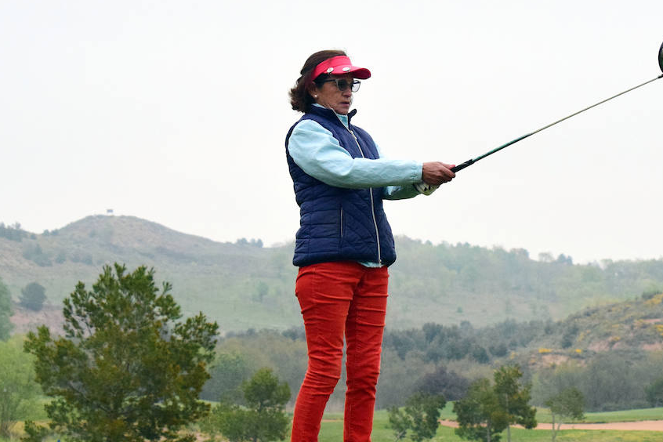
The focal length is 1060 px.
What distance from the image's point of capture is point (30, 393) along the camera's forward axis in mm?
62909

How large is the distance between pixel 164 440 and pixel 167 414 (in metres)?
1.79

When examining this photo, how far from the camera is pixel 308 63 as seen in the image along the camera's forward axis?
19.8 ft

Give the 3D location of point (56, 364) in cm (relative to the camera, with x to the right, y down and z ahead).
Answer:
(-711, 370, 2796)

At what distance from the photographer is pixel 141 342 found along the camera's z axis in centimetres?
2787

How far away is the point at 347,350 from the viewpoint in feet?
19.8

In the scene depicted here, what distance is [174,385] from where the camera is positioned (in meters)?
26.5

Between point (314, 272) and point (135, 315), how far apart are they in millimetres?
23908

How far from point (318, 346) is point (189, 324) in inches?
900

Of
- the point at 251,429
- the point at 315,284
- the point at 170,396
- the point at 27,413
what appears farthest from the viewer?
the point at 27,413

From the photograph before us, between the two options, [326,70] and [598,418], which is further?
[598,418]

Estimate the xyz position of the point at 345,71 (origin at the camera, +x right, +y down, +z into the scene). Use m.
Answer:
(0.08, -0.83, 5.91)

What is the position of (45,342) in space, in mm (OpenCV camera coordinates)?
(-7572, 3218, 28726)

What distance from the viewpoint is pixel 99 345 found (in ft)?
92.5

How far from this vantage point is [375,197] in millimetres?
5891

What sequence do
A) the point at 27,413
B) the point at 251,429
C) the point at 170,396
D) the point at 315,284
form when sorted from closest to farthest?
the point at 315,284 < the point at 170,396 < the point at 251,429 < the point at 27,413

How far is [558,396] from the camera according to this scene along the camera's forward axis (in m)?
57.2

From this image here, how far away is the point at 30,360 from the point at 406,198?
201 feet

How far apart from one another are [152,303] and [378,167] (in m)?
24.4

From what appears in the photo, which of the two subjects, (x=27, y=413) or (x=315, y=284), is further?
(x=27, y=413)

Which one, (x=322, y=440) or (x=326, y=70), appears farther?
(x=322, y=440)

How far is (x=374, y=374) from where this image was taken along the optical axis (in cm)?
600

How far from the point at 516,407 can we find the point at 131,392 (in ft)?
88.4
